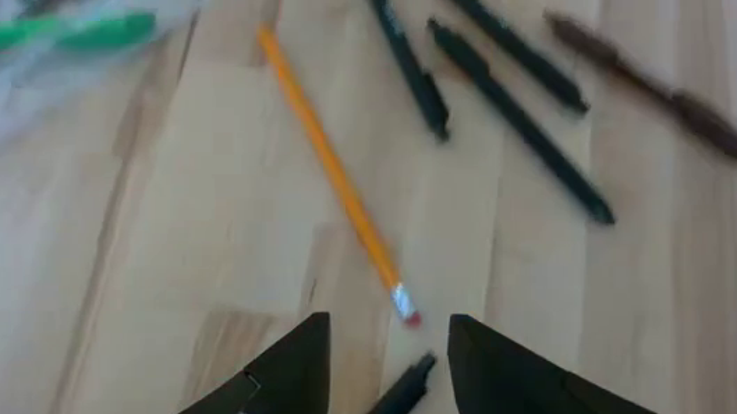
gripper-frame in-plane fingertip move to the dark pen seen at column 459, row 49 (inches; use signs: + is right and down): (+1.9, -3.0)
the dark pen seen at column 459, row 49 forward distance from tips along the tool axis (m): 0.168
